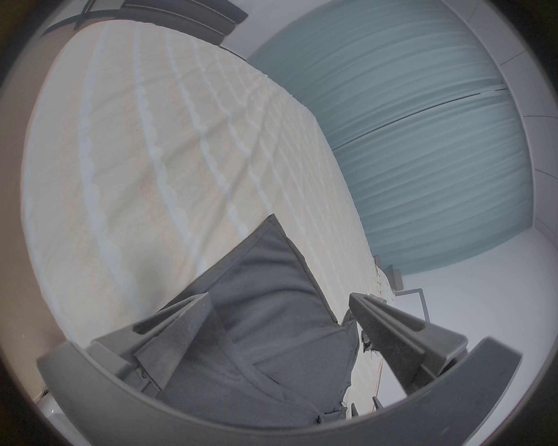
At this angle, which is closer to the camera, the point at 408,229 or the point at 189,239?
the point at 189,239

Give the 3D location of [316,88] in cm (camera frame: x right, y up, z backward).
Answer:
(38.8, 134.6, -116.7)

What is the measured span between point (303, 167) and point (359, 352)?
79.1cm

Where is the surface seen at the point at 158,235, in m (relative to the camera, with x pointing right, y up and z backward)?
(-0.118, -0.012, -0.125)

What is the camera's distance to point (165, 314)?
0.057 m

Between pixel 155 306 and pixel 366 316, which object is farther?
pixel 155 306

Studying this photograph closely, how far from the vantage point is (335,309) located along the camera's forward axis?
0.377 metres

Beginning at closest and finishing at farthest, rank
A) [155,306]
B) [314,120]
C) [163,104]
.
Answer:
[155,306] < [163,104] < [314,120]

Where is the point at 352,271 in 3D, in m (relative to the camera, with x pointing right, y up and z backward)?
(0.326, -0.213, -0.599)

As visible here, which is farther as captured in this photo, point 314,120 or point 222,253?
point 314,120

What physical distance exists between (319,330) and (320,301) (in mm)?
67

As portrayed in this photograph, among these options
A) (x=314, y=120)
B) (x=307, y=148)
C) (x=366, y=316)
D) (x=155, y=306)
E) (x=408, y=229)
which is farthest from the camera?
(x=408, y=229)

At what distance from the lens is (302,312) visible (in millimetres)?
254

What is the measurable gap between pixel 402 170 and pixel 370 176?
0.326 metres

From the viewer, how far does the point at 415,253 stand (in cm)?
134.6

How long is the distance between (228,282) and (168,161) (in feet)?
0.525

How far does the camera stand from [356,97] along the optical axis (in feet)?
3.431

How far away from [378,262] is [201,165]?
2.015 meters

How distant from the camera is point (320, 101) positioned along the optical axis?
121.4cm

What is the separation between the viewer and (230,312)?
0.501ft

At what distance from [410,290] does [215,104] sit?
2.316m

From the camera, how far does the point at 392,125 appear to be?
1.010 metres

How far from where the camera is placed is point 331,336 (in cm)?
31.7
